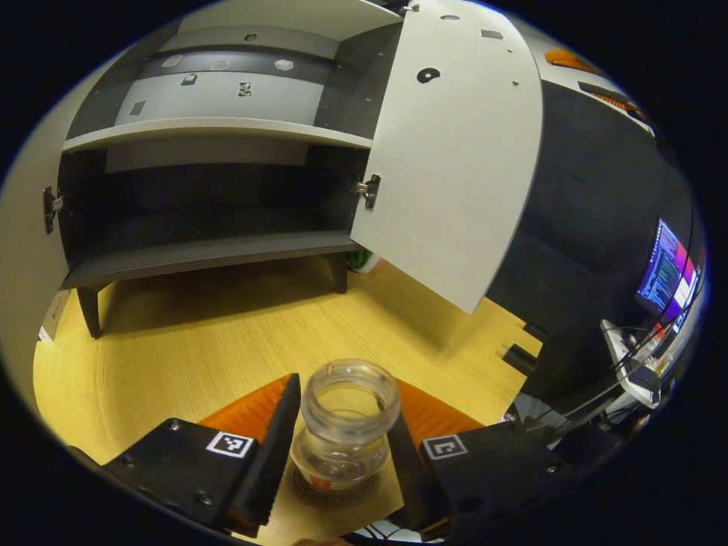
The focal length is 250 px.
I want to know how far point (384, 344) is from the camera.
37.3 cm
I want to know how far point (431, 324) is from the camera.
44.8 cm
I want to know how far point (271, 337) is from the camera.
33.2 cm
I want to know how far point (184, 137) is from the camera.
28.8 cm
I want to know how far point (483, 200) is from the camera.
23.1 cm
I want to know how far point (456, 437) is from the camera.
6.6 cm
